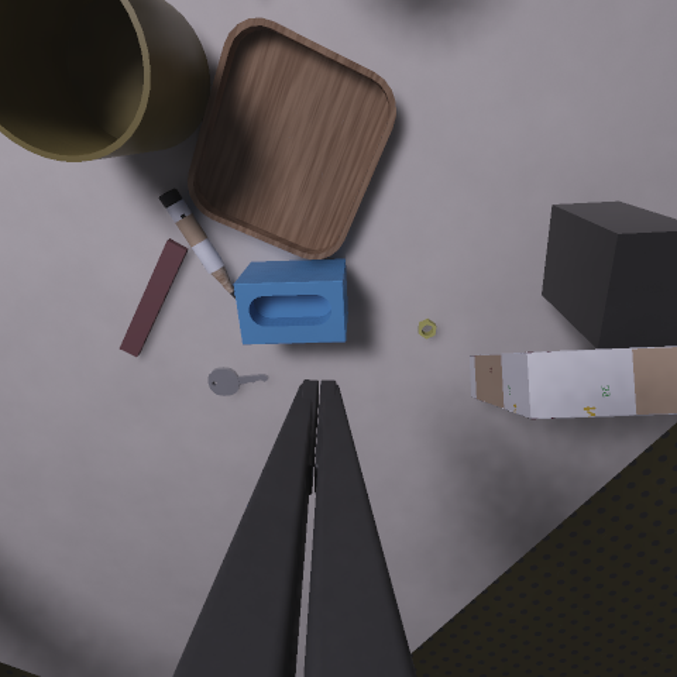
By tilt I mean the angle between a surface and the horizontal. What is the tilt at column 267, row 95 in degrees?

0°

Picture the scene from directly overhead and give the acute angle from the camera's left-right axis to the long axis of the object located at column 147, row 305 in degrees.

60°

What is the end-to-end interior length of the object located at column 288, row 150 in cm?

11.6 cm

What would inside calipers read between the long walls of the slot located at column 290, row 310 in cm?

2.2 cm

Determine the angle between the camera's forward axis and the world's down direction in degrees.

25°

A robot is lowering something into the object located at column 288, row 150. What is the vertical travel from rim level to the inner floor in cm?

1.4 cm

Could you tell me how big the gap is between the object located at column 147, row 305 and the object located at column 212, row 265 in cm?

0.6 cm

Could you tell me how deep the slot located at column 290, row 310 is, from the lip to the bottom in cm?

1.6 cm

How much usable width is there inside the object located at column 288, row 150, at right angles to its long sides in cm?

10.3 cm

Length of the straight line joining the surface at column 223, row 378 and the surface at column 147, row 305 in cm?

8.2 cm

